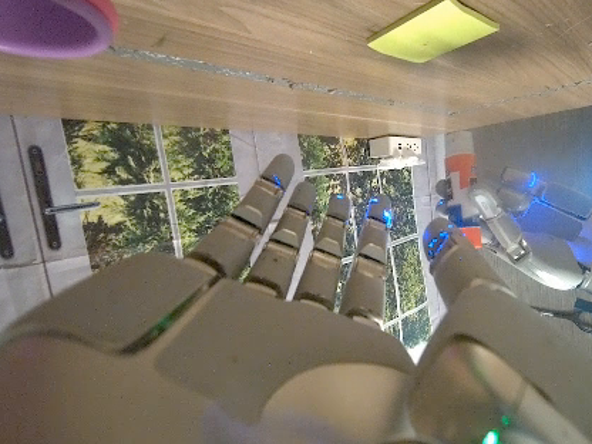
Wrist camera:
the note at pixel (433, 30)-the spot at pixel (171, 229) closer to camera: the note at pixel (433, 30)
d(the note at pixel (433, 30), the spot at pixel (175, 71)): 236mm
deeper of the spot at pixel (232, 87) and the spot at pixel (419, 226): the spot at pixel (419, 226)
the spot at pixel (175, 71) depth from viewpoint: 327mm
direct distance the spot at pixel (419, 226)–the spot at pixel (530, 207): 633mm
depth separation the spot at pixel (3, 14) to the spot at pixel (530, 207): 154mm
the spot at pixel (310, 6) camera distance: 218mm
